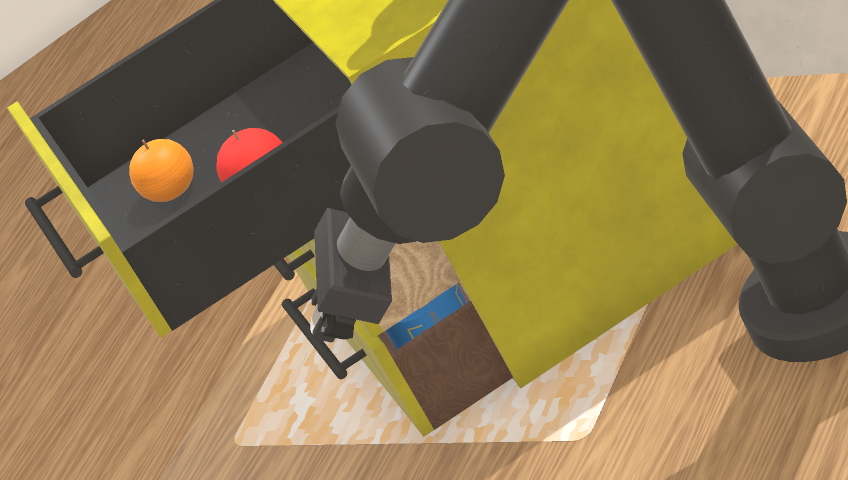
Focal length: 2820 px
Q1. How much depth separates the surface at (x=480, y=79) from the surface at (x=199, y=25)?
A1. My estimate is 0.48 m.

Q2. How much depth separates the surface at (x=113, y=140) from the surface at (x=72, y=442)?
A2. My estimate is 1.76 m.

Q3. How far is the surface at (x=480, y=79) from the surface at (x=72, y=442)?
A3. They're about 2.38 m apart.

